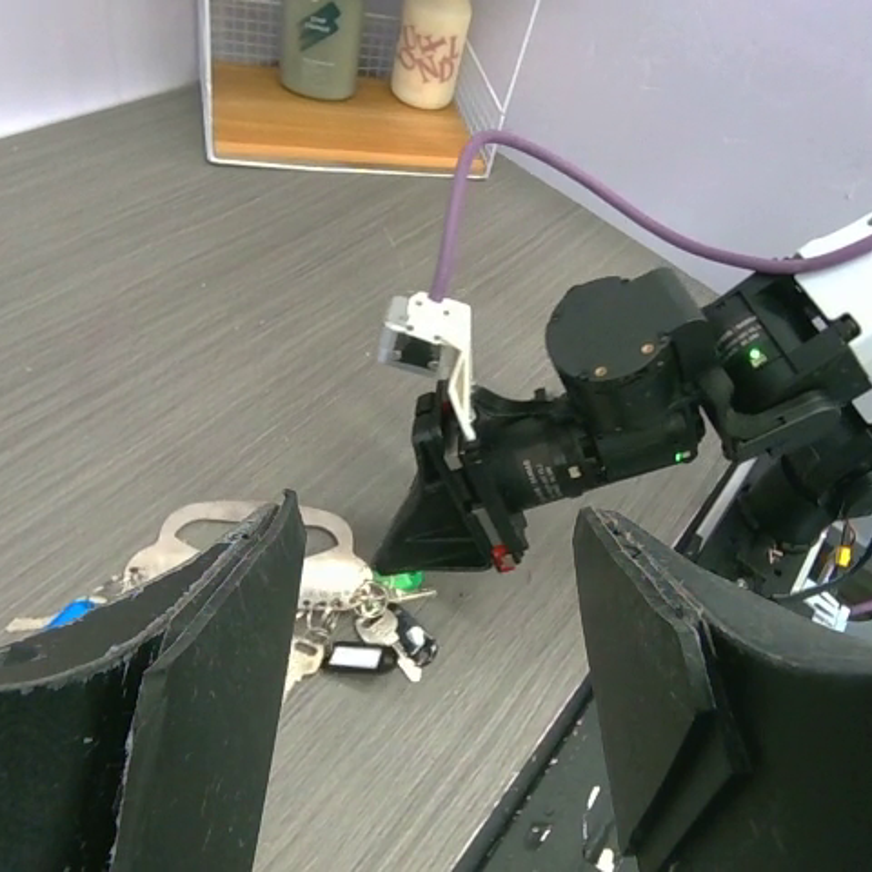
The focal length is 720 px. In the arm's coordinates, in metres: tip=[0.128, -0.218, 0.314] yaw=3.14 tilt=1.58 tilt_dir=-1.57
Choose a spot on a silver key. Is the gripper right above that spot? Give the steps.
Silver key: at (306, 654)
Spot straight below the gripper: (324, 834)
Offset right in the image ≈ -0.021 m
Offset up in the image ≈ 0.095 m
Image right, in the arm's axes = (cos(yaw), sin(yaw)) = (cos(3.14), sin(3.14)) = (-1.000, 0.002)
Image up, in the arm's axes = (-sin(yaw), cos(yaw)) = (-0.002, -1.000)
Move = offset right · image right + offset up · image up = -0.021 · (-1.000, 0.002) + 0.095 · (-0.002, -1.000) = (0.021, -0.095) m
New position = tip + move = (0.128, -0.218) + (0.021, -0.095) = (0.149, -0.313) m
Length of the move = √(0.021² + (-0.095)²) = 0.097 m
Lined up (within 0.02 m)? 0.097 ≥ 0.02, so no
